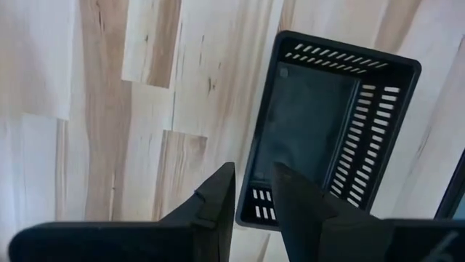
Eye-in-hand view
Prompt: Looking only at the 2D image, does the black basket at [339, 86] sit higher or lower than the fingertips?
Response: higher

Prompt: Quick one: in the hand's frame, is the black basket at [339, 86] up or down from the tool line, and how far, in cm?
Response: up by 2.1 cm

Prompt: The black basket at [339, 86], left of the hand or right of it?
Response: right

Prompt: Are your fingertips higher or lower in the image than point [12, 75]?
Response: lower

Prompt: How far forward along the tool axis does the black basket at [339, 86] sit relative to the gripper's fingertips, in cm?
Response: 13.2 cm

